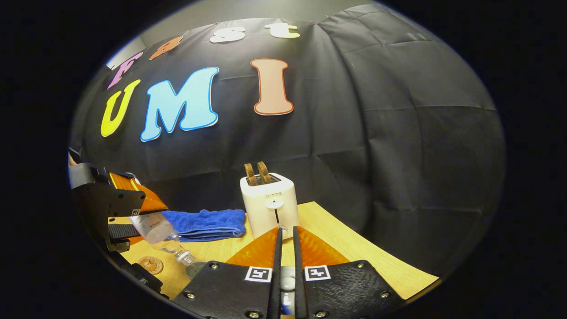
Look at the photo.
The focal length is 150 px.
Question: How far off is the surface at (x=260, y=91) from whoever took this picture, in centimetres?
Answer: 52

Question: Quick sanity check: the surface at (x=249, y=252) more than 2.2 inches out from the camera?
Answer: yes

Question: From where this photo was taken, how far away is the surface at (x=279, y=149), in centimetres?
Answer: 55

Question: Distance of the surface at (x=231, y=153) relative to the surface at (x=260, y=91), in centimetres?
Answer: 29

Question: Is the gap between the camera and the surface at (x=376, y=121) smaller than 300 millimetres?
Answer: no

